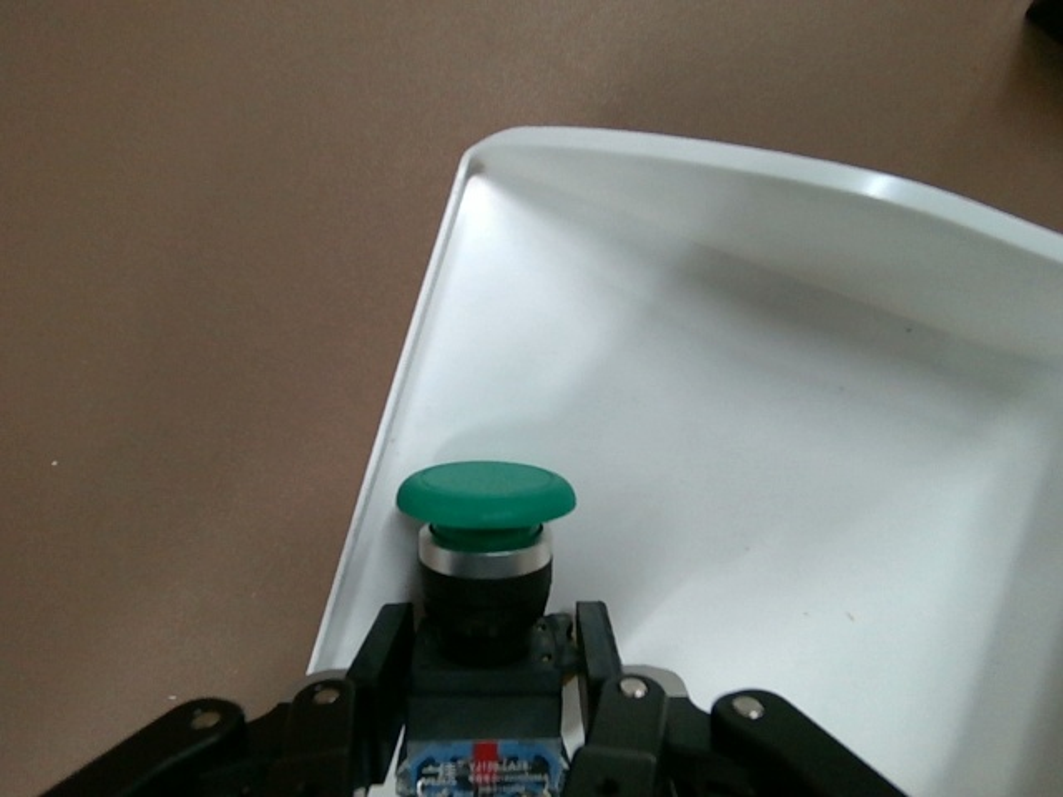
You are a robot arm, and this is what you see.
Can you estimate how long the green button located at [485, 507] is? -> approximately 39 millimetres
